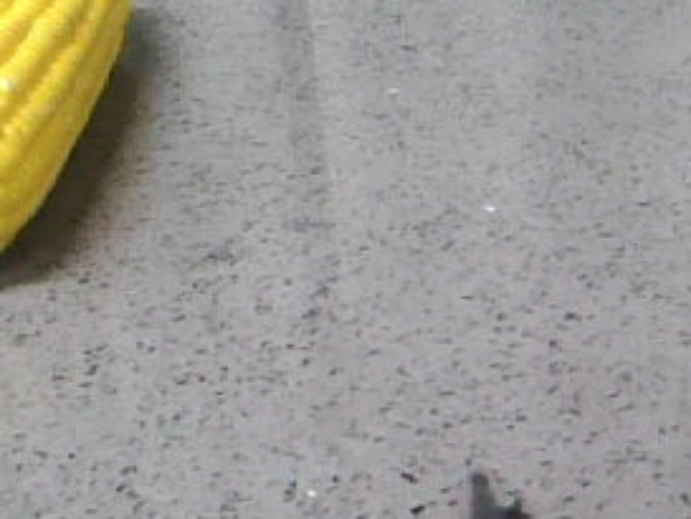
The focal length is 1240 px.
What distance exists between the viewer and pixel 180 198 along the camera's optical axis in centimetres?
32.6

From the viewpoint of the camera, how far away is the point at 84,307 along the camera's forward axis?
11.20 inches

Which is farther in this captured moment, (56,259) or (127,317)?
(56,259)

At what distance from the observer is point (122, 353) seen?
10.52 inches

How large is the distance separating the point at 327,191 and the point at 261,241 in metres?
0.028

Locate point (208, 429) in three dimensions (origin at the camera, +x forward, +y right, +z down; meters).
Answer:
(0.242, -0.026, 0.033)

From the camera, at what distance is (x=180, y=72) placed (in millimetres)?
399

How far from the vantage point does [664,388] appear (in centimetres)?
23.9

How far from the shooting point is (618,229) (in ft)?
0.961

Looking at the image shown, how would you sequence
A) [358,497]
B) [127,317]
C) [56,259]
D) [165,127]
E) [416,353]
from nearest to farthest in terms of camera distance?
[358,497]
[416,353]
[127,317]
[56,259]
[165,127]

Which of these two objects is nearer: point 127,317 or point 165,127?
point 127,317

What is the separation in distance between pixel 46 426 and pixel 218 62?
184mm

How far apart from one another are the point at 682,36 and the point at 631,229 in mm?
126

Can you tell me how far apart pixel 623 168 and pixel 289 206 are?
0.087 m

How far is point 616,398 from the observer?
9.36 inches

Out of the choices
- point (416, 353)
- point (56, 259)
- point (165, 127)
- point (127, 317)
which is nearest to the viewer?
point (416, 353)

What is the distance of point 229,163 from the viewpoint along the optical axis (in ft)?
1.120

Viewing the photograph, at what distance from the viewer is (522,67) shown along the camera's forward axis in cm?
38.1

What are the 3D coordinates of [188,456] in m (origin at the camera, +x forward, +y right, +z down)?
(0.236, -0.029, 0.037)

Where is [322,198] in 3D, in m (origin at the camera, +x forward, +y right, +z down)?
(0.319, -0.006, -0.015)

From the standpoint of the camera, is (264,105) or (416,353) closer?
(416,353)

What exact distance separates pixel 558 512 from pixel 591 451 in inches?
0.68

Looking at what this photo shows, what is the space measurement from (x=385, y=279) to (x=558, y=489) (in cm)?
8.0
